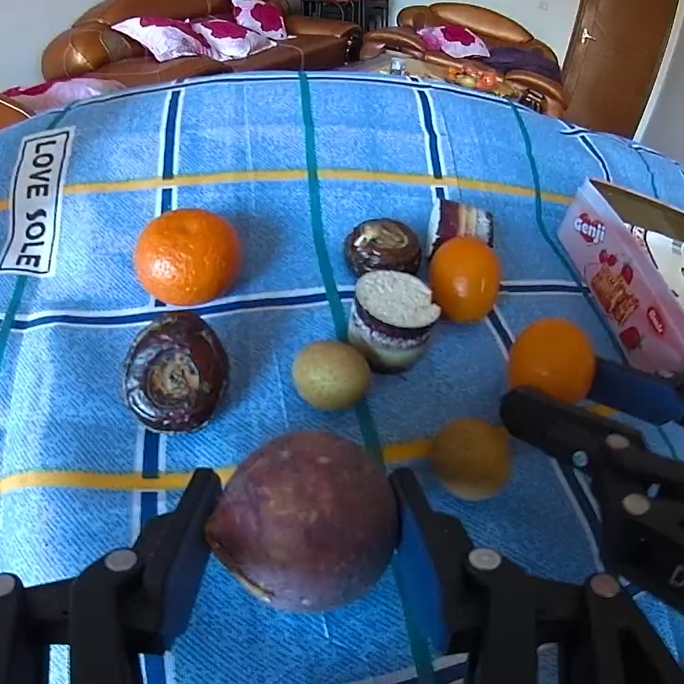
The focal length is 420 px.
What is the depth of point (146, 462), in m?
0.139
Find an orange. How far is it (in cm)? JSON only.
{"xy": [189, 250], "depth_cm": 16.0}
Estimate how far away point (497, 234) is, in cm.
23.1
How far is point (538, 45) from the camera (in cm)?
227.2
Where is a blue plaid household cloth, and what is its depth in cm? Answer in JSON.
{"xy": [12, 459], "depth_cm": 13.1}
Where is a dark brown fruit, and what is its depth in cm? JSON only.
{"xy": [177, 365], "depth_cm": 13.8}
